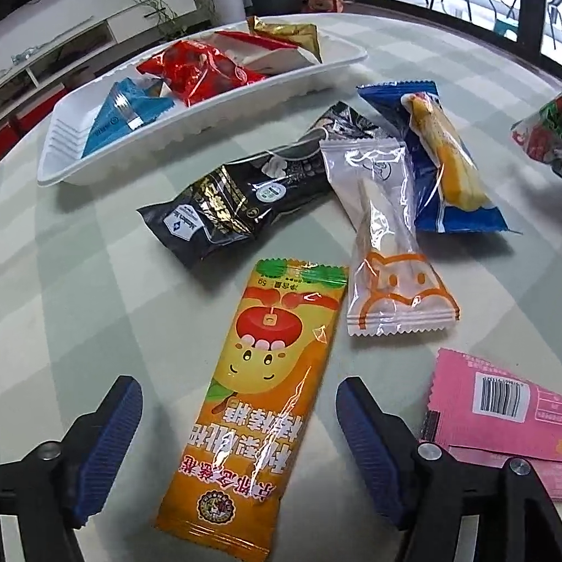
- If a divider is placed between the blue snack packet at pixel x=448, y=191 and the long black snack packet at pixel x=225, y=209, on which side of it in the image does the long black snack packet at pixel x=225, y=209 end up, right or left?
= left
- Picture a shutter sliding down over the image from the top. Which gets covered first: the glossy orange-and-yellow plastic snack packet at pixel x=222, y=497 or the long black snack packet at pixel x=225, y=209?
= the long black snack packet
- After a horizontal flip of the picture, which one should I tell a viewer is the leftmost, the blue snack packet at pixel x=448, y=191 or the red snack packet at pixel x=195, y=70?
= the blue snack packet
- Suppose the long black snack packet at pixel x=225, y=209 were placed in the glossy orange-and-yellow plastic snack packet at pixel x=222, y=497's spot. Would it appear smaller in the camera image than it does now?
= no
- After rotating the image 180 degrees, would the long black snack packet at pixel x=225, y=209 be shown lower than the red snack packet at pixel x=195, y=70?
= no
- Suppose a leash fixed at the camera lets a toy go as far as the long black snack packet at pixel x=225, y=209 at most. Could the toy get to the glossy orange-and-yellow plastic snack packet at pixel x=222, y=497?
= yes
